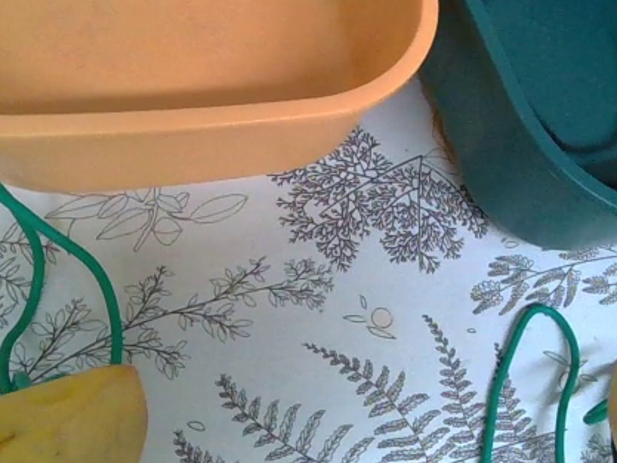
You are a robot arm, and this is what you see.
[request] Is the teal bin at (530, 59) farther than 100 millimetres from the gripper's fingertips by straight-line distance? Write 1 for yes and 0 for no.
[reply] 1
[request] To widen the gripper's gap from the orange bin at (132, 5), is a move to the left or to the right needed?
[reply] right
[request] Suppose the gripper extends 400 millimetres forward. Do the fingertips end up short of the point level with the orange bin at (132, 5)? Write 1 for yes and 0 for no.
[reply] 0
